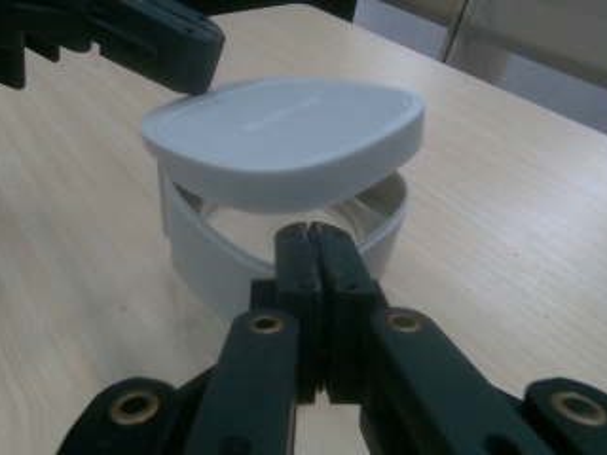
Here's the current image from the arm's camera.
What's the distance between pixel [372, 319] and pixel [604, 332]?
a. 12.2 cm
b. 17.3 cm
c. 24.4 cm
c
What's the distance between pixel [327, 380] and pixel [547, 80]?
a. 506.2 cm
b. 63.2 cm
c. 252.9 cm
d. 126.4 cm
c
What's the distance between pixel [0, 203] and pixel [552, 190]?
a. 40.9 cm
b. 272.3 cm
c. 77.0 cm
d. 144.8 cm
a
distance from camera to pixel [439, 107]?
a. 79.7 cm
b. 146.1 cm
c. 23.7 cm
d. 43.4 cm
d
